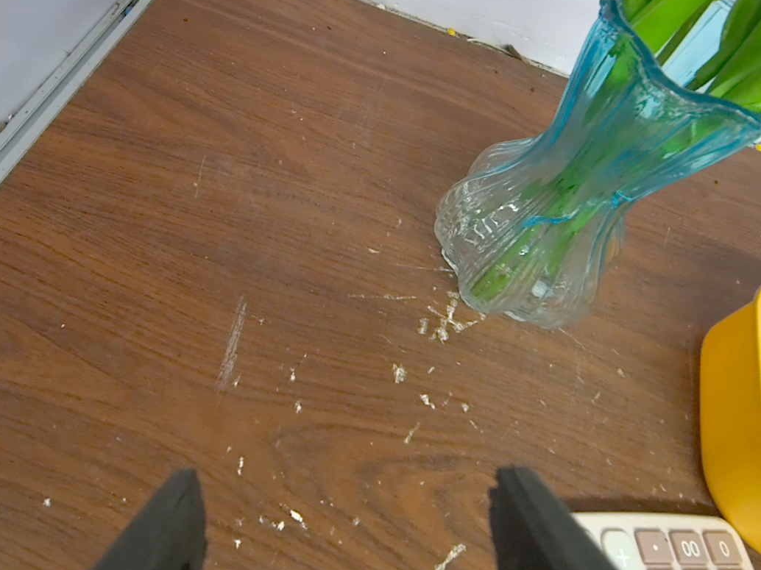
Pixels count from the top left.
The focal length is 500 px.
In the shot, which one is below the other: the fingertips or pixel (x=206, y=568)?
pixel (x=206, y=568)

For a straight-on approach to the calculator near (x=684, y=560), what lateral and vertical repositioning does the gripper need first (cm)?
right by 18.5, down by 18.9

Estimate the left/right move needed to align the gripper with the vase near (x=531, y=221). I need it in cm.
right by 10.7

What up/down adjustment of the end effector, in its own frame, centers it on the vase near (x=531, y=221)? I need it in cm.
down by 4.1

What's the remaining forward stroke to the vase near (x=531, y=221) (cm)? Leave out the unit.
18.4

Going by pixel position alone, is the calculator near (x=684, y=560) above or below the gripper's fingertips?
below

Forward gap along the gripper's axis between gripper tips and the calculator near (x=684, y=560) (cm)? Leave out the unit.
9.6

